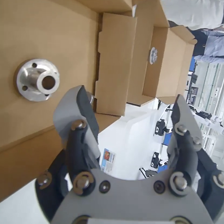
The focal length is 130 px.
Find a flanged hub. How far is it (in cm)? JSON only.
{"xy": [37, 79], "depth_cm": 15.1}
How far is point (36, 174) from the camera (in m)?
0.131
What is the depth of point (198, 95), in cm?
492.8
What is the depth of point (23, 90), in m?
0.154
